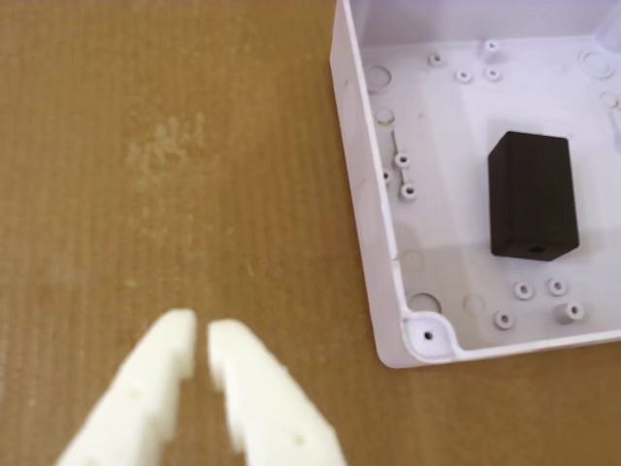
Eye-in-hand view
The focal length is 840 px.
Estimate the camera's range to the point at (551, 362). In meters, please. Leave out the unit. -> 0.253
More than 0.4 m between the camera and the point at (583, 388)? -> no
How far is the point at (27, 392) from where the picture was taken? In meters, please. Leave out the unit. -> 0.234
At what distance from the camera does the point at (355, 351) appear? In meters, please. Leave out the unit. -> 0.249
